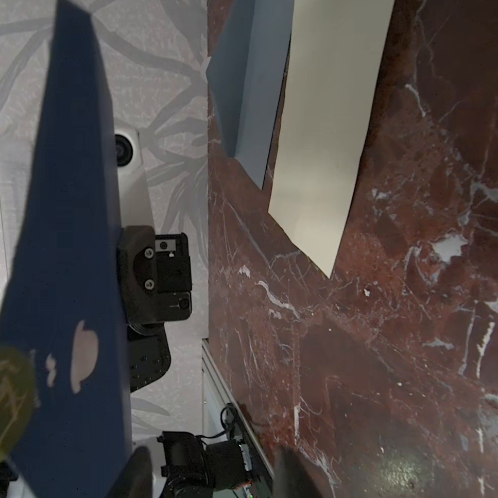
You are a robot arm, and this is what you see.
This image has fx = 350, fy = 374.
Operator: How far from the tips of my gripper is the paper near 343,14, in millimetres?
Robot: 312 millimetres from the fingertips.
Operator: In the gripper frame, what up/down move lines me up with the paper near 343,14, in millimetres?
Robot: Go 129 millimetres up.
